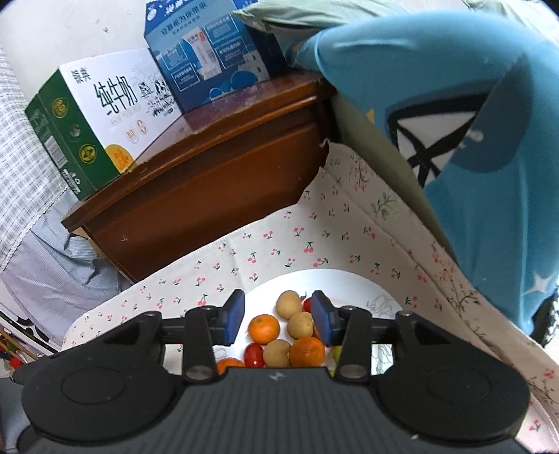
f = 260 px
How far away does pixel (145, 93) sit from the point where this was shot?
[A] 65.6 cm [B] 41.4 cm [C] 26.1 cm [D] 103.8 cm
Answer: [B] 41.4 cm
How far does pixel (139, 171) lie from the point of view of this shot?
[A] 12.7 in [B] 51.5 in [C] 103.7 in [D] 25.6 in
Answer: [A] 12.7 in
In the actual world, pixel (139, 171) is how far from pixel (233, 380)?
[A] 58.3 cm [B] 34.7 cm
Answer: [B] 34.7 cm
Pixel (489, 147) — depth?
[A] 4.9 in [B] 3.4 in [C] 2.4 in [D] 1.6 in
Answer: [B] 3.4 in
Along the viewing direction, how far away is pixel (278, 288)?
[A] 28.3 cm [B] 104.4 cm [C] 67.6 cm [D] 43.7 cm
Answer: [A] 28.3 cm
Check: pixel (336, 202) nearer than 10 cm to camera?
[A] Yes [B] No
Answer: [B] No
